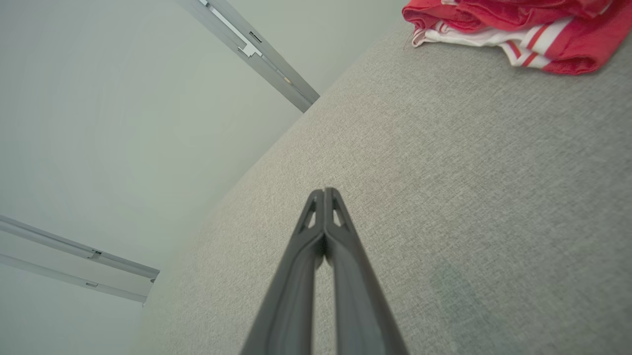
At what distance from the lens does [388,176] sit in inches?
7.98

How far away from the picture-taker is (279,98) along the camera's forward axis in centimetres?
71.4

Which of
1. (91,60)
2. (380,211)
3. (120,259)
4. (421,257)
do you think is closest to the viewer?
(421,257)

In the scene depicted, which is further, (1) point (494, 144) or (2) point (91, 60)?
(2) point (91, 60)

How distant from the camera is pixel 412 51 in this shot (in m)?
0.276

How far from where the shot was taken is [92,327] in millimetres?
800

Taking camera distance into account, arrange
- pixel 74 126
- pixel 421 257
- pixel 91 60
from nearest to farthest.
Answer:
pixel 421 257, pixel 91 60, pixel 74 126

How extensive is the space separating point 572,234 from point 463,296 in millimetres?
61

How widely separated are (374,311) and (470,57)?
237 millimetres

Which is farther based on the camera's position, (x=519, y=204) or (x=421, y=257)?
(x=421, y=257)

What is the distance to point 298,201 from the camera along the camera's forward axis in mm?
273

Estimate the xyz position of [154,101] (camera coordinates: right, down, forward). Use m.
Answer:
(-0.449, -0.213, 0.656)

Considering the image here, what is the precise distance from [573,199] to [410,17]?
0.231 m

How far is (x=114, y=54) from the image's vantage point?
57.7 centimetres

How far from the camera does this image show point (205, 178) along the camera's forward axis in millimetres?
828

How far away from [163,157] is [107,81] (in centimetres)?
24.7

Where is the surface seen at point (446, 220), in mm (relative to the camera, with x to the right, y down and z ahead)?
(83, 27, 155)

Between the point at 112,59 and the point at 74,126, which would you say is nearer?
the point at 112,59

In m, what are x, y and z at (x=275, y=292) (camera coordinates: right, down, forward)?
(-0.010, 0.029, 0.061)

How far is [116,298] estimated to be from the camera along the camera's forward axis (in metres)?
0.900

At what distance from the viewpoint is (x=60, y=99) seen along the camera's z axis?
1.993ft

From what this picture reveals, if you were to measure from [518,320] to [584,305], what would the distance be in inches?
1.08

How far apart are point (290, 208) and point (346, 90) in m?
0.187
